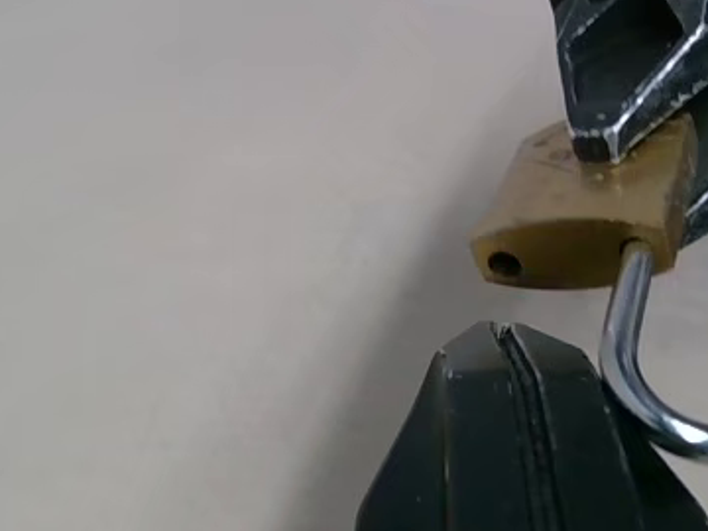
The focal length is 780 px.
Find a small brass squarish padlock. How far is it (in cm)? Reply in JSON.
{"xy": [587, 217], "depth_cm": 8.2}
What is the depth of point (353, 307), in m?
0.272
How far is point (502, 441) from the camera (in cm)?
6.8
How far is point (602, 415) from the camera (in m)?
0.071
